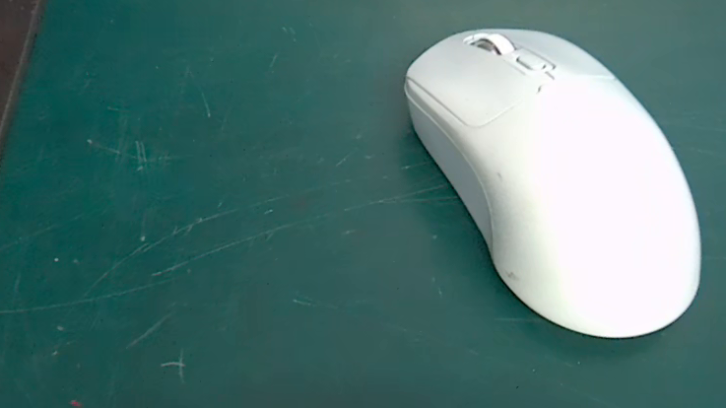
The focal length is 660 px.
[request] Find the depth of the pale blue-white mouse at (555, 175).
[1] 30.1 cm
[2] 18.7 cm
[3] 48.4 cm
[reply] [2]
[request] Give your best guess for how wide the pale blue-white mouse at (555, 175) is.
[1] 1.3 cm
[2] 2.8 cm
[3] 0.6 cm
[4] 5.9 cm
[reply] [4]
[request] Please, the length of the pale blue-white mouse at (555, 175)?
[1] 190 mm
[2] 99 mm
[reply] [2]
